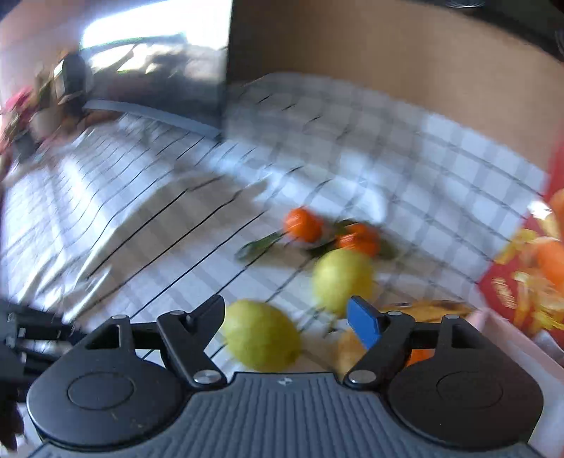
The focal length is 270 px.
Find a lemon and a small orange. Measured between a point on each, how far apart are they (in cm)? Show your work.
Lemon: pixel (259, 334), depth ≈ 17.8 cm
Small orange: pixel (302, 224), depth ≈ 29.1 cm
Gap across the image ≈ 9.1 cm
Depth gap = 29.1 - 17.8 = 11.3 cm
Total distance = √(gap across the image² + depth gap²) = √(9.1² + 11.3²) = 14.5 cm
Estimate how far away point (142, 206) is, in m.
0.303
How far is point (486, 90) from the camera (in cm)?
19.3
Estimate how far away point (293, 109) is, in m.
0.351
